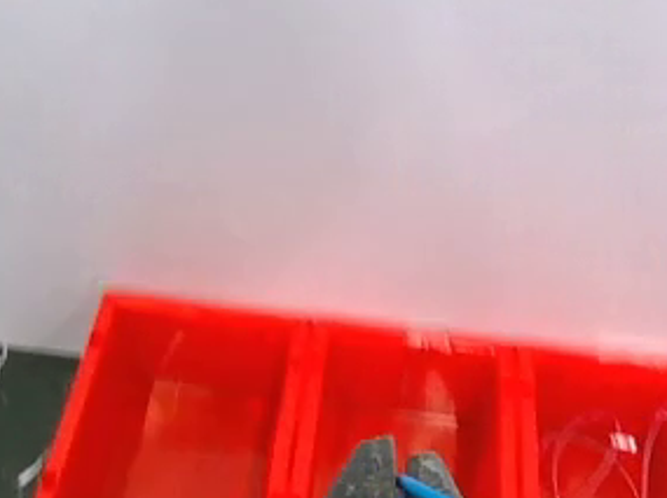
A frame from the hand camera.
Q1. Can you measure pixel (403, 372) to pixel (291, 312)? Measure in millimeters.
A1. ~76 millimeters.

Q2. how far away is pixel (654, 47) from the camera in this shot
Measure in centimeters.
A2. ~38.3 centimeters.

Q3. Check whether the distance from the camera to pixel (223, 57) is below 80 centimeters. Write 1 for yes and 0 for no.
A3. 1

